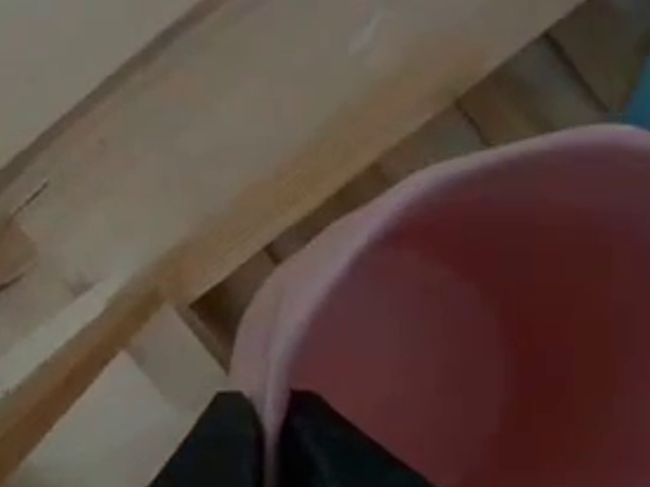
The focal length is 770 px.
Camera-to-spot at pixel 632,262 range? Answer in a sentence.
The distance between the lens and the spot at pixel 632,262 is 5.3 inches.
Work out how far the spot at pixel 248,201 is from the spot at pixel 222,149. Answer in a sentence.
As the crow flies, the spot at pixel 248,201 to the spot at pixel 222,149 is 0.7 inches.
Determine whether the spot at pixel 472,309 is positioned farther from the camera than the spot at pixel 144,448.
Nope
